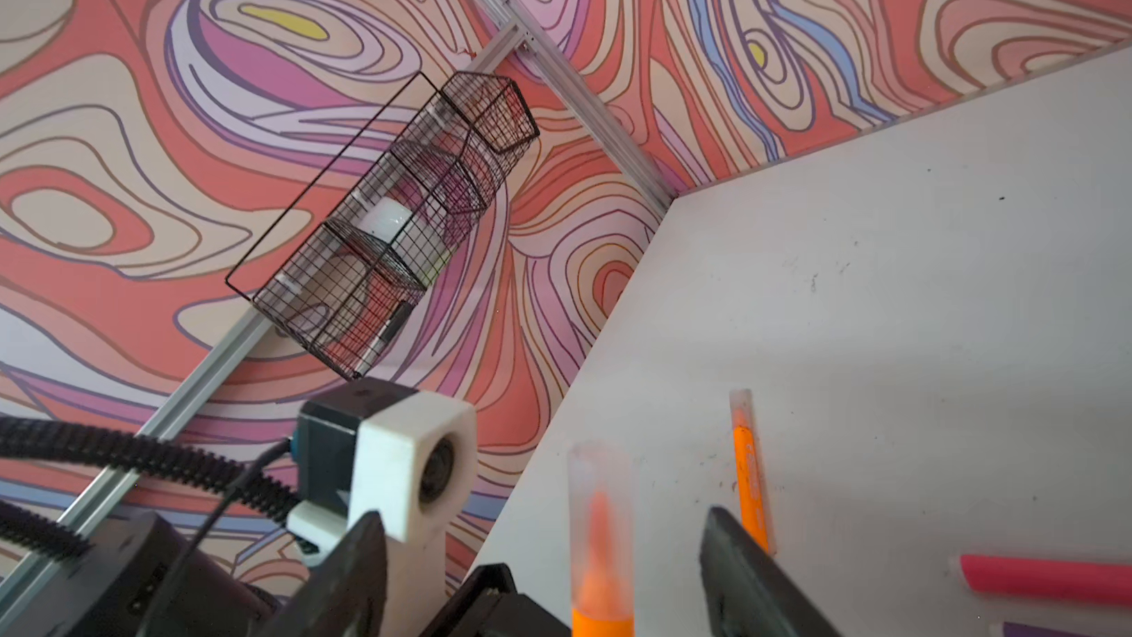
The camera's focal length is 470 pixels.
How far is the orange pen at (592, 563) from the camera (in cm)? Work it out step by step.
Real size: about 1.5 cm
Edges: (570, 564), (632, 563)
Size in pixels = sqrt((632 - 570)^2 + (564 - 563)^2) = 62 px
Depth = focal length * real size / size in pixels = 470 * 1.5 / 62 = 11.4 cm
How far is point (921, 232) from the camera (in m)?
0.398
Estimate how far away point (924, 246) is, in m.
0.388
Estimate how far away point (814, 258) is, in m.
0.472
